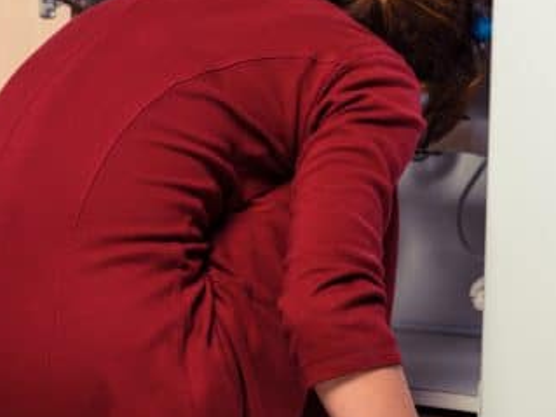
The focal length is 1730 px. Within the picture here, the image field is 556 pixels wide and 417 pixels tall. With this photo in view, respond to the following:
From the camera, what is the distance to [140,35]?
1.57 meters

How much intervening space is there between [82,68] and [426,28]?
328 millimetres

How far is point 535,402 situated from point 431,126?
31 cm

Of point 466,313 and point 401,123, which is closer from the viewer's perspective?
point 401,123

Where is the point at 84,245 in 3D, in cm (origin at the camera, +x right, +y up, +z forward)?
(-17, -3, 149)

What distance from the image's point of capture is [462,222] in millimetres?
2361

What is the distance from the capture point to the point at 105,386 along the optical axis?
1.45 metres

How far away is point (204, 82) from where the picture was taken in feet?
4.94

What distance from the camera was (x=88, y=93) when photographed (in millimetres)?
1546

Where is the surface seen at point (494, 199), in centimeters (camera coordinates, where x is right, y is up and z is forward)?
(23, 1, 181)

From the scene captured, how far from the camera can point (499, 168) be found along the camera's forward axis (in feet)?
5.93

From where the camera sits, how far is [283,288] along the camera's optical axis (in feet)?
4.69

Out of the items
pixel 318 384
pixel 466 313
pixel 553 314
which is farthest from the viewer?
pixel 466 313

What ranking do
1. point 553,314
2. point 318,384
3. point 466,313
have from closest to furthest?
point 318,384 < point 553,314 < point 466,313

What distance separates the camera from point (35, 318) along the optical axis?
1.49 meters

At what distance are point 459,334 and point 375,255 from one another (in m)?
0.97

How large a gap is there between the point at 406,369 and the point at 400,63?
624 mm

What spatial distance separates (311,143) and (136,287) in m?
0.19

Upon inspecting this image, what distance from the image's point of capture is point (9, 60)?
7.01 feet

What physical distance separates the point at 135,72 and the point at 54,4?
645 millimetres

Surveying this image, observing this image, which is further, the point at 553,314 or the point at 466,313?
the point at 466,313

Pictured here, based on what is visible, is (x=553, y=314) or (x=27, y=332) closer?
(x=27, y=332)

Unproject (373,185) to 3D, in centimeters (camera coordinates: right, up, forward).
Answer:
(8, 2, 145)
